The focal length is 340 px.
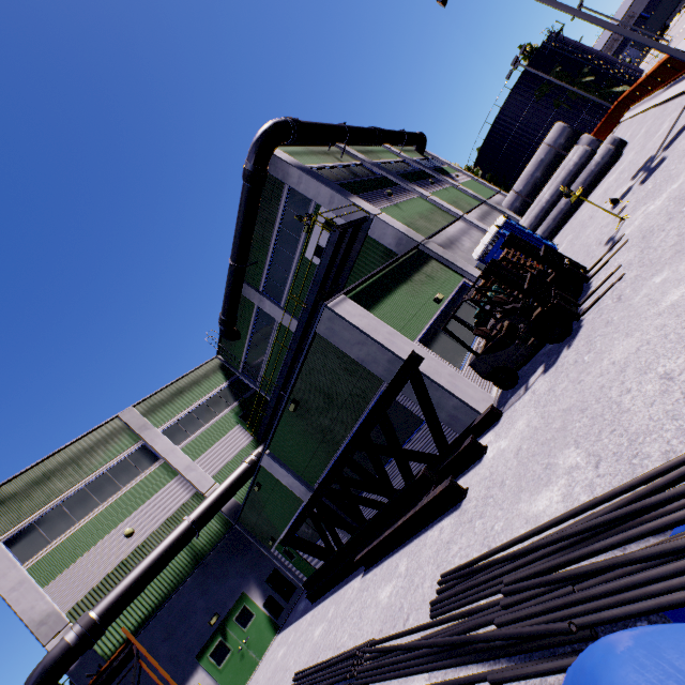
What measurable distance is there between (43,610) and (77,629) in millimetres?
2344

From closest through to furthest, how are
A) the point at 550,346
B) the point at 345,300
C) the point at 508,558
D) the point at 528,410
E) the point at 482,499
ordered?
the point at 508,558 < the point at 482,499 < the point at 528,410 < the point at 550,346 < the point at 345,300

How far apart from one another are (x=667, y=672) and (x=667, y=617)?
947mm

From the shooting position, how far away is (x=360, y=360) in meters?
9.51

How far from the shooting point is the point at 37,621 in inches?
558

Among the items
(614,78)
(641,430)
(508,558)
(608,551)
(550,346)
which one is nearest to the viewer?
(608,551)

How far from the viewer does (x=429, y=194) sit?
2250 cm

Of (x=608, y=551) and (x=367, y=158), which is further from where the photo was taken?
(x=367, y=158)

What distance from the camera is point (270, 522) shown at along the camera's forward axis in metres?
17.4

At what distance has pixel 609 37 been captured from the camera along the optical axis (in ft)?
246

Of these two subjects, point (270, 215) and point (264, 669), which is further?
point (270, 215)

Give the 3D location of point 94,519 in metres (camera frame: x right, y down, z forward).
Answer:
(-12.56, 8.98, 17.36)

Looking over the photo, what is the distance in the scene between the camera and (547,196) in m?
18.8

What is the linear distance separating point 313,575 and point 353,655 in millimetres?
7845

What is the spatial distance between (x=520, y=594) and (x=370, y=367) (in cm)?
642

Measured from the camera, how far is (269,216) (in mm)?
19094

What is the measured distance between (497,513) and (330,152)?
889 inches

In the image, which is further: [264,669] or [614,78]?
[614,78]

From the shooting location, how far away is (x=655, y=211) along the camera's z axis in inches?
289

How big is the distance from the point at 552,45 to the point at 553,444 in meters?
59.2

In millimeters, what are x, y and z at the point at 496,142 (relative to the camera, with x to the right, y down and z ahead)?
(21469, -27902, 47875)

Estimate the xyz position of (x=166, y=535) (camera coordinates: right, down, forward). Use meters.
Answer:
(-9.22, 10.12, 17.94)

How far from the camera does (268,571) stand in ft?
60.4
